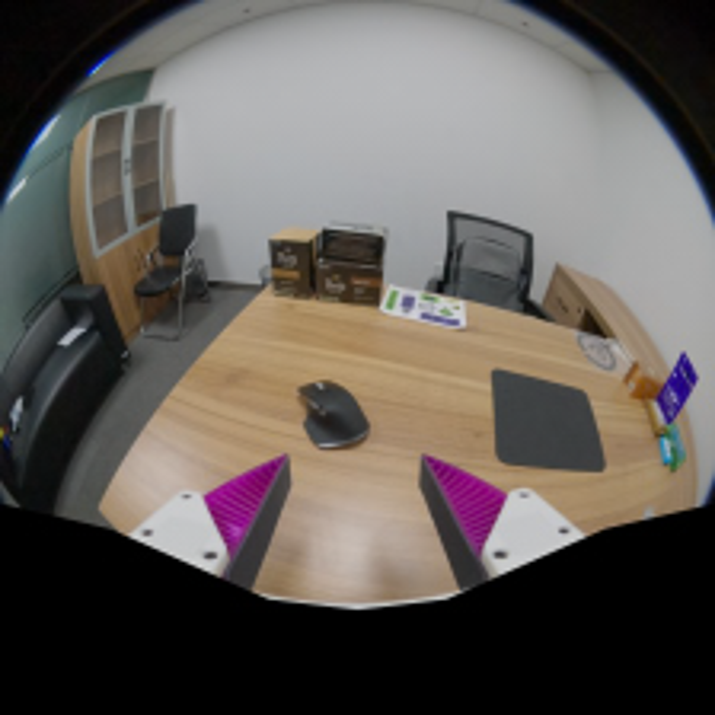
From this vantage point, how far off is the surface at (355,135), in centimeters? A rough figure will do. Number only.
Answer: 128
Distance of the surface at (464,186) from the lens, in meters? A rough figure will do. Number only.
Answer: 1.35
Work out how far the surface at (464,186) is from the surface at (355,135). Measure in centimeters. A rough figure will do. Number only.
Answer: 72
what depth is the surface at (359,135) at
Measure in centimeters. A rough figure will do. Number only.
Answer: 127
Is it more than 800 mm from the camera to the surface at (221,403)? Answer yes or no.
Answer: no
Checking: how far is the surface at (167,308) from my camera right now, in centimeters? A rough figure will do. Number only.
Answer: 191
